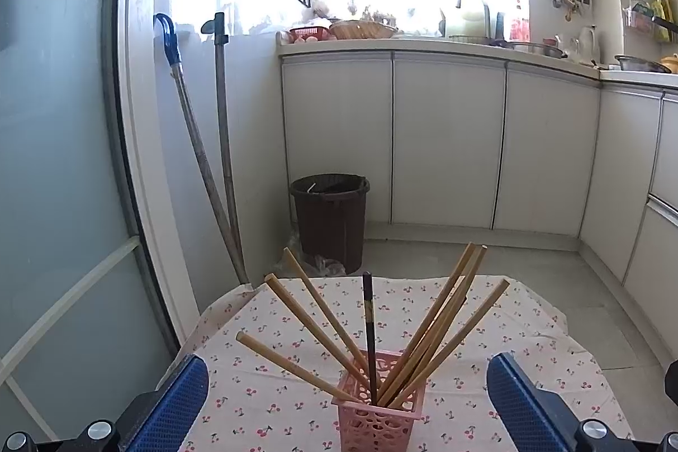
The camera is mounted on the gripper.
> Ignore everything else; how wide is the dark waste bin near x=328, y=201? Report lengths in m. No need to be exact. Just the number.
0.22
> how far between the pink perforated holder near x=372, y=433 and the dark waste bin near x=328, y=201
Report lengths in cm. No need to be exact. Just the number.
81
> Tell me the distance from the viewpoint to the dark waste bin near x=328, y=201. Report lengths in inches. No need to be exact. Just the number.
40
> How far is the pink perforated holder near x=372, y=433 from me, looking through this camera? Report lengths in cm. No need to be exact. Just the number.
29
